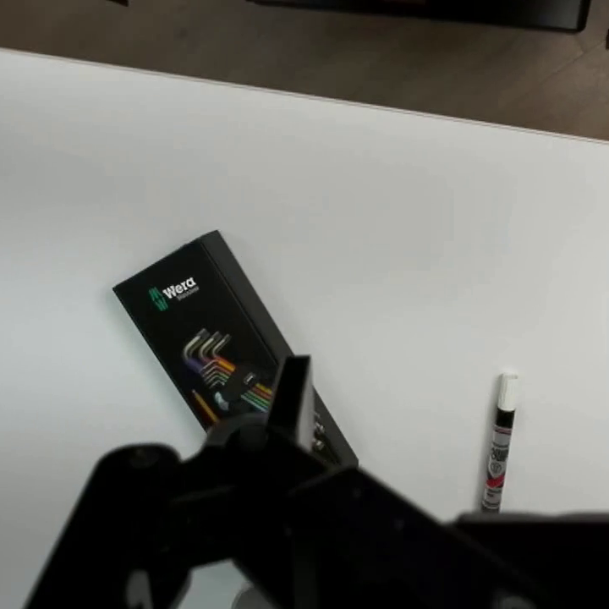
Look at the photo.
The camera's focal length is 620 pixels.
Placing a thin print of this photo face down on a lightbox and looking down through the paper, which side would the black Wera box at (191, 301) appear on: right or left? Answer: right
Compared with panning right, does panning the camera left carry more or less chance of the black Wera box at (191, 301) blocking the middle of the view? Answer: more
